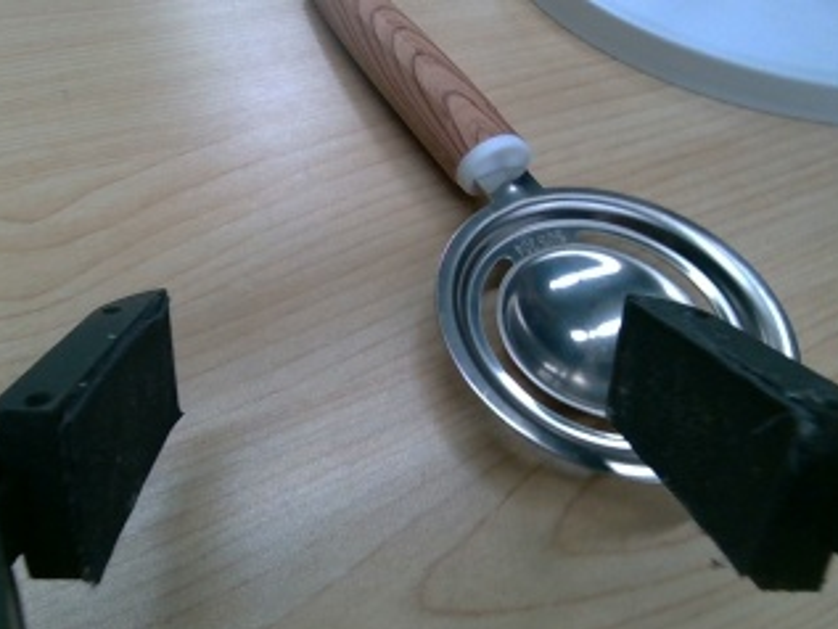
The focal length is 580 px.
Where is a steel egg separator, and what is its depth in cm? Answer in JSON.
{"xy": [585, 244], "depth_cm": 13.4}
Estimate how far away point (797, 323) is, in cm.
13.6
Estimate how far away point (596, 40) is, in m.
0.197
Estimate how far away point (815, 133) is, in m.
0.176
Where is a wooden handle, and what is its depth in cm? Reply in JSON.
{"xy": [445, 112], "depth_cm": 14.6}
